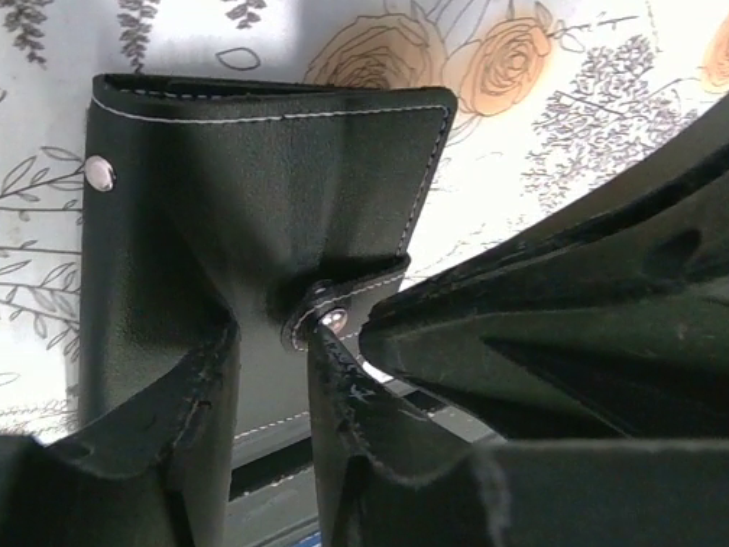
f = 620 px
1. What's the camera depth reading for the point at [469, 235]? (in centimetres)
Roughly 20.0cm
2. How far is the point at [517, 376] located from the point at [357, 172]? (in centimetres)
Roughly 5.2cm
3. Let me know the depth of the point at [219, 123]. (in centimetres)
Roughly 10.6cm
